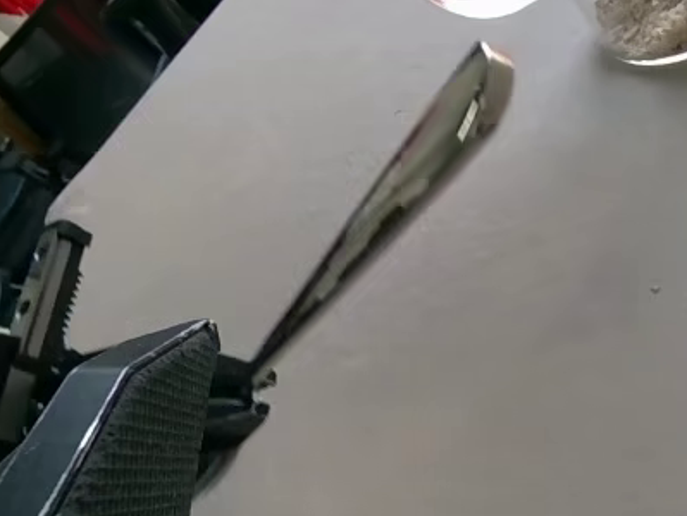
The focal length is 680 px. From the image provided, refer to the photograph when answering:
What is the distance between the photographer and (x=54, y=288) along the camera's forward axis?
0.199m

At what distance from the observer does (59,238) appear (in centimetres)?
20.4

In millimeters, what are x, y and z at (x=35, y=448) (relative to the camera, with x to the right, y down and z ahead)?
(-29, 18, 65)

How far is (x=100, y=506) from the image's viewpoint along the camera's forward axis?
0.208 ft

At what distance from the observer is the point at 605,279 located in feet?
0.570

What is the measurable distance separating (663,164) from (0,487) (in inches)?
6.91

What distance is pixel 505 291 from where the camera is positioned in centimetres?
19.6

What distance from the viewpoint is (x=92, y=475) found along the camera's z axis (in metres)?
0.063

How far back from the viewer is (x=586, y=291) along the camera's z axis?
176 millimetres

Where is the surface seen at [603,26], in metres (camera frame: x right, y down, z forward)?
(0.080, -0.071, 0.207)

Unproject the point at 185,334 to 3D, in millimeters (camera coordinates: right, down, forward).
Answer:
(-21, 10, 93)

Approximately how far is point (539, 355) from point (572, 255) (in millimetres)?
31

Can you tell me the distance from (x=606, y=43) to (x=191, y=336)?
17.8 centimetres

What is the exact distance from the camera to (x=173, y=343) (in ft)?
0.288

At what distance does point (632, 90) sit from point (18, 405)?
19.9cm

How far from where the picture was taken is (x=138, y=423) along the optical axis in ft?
0.236
